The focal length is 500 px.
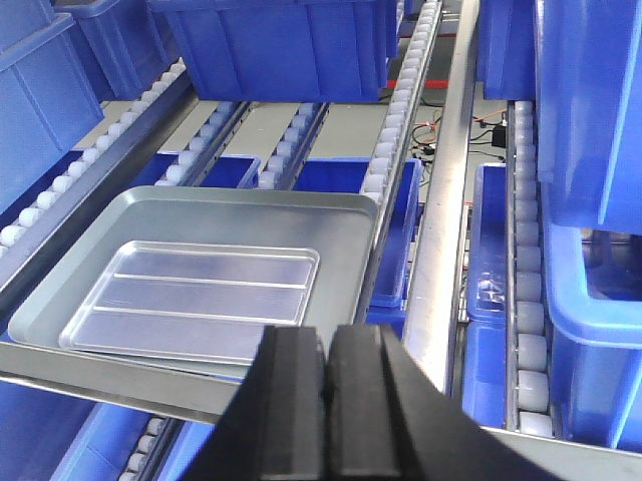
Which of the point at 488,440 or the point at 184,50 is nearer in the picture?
the point at 488,440

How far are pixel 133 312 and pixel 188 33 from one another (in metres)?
0.44

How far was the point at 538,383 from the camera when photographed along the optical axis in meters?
0.40

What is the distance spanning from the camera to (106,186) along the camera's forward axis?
2.105 feet

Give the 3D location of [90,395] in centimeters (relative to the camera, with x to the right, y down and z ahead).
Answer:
(-19.5, 14.8, 42.3)

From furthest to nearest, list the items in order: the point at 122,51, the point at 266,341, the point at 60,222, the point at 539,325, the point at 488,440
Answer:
1. the point at 122,51
2. the point at 60,222
3. the point at 539,325
4. the point at 266,341
5. the point at 488,440

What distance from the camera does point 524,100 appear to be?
69.0 cm

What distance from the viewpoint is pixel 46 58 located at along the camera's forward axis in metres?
0.66

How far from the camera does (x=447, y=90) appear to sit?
69.6cm

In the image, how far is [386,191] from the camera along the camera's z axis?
23.36 inches

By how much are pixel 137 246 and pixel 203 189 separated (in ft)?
0.32

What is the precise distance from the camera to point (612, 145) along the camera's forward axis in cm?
24.9

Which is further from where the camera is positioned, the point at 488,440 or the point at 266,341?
the point at 266,341

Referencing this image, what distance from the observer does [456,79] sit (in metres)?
0.71

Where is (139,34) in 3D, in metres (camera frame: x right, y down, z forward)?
(-0.287, -0.303, 0.797)

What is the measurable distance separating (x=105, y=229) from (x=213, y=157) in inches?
8.44

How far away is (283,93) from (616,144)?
56.8 cm

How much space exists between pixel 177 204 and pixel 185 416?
281 millimetres

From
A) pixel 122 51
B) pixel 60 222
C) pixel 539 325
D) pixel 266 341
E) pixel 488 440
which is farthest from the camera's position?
pixel 122 51

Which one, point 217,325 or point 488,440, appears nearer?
point 488,440

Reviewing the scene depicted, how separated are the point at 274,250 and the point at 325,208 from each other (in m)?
0.08

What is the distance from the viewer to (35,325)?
0.48 meters

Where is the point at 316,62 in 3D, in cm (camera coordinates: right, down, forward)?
(-0.4, -23.0, 70.9)
